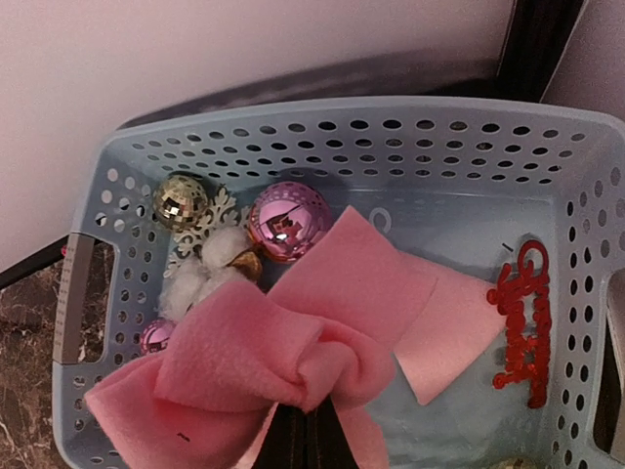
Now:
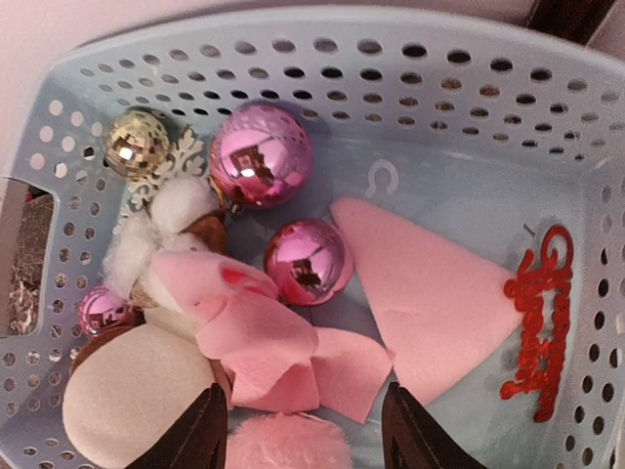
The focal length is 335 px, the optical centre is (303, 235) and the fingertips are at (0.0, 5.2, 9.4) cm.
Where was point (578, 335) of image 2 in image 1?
[559, 329]
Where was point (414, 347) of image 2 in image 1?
[417, 351]
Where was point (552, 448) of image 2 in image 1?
[548, 429]
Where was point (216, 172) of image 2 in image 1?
[254, 232]
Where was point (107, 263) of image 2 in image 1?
[163, 297]
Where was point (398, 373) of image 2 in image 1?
[406, 374]
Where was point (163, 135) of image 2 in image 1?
[202, 194]
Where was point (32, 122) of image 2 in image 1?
[95, 187]
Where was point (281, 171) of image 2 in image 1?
[308, 232]
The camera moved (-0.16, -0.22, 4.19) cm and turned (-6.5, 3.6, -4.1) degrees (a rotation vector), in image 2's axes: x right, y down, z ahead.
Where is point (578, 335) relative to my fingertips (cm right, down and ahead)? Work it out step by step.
Match in image 1: (559, 329)
Lens distortion: too large to triangulate
Depth ≈ 11.9 cm
Right of the camera ≈ 13.3 cm
Down from the camera ≈ 4.9 cm
From the fingertips = (right, down, depth) − fingertips = (13.3, 4.9, 11.9) − (0.0, 5.2, 9.4) = (13.3, -0.3, 2.5) cm
Between the fingers? no
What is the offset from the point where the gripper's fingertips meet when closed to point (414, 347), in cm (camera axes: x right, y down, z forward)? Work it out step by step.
Match in image 1: (417, 351)
Lens distortion: too large to triangulate
Depth ≈ 13.4 cm
Right of the camera ≈ 4.8 cm
Down from the camera ≈ 4.8 cm
From the fingertips = (right, down, depth) − fingertips = (4.8, 4.8, 13.4) − (0.0, 5.2, 9.4) = (4.8, -0.4, 4.0) cm
Between the fingers? no
